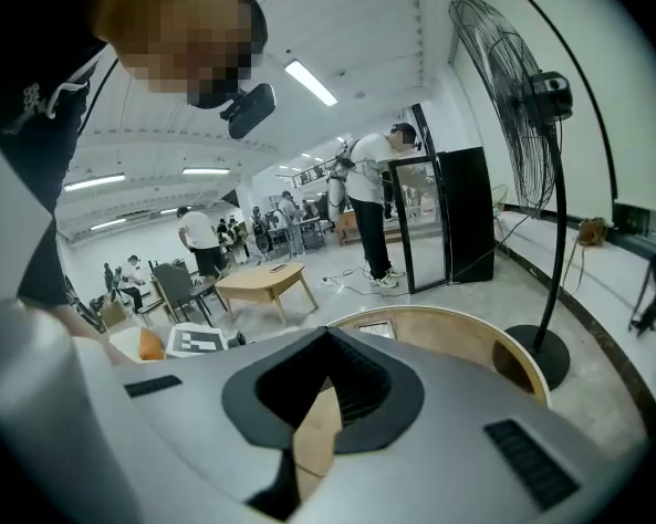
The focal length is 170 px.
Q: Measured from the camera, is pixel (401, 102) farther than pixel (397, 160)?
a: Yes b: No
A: a: Yes
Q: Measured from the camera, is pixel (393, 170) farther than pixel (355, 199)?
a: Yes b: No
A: b: No
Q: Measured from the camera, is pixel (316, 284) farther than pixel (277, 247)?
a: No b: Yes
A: a: No
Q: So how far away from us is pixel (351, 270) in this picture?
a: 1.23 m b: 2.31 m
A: b: 2.31 m
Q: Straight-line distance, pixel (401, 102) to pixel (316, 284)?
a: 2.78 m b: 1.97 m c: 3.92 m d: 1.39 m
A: c: 3.92 m
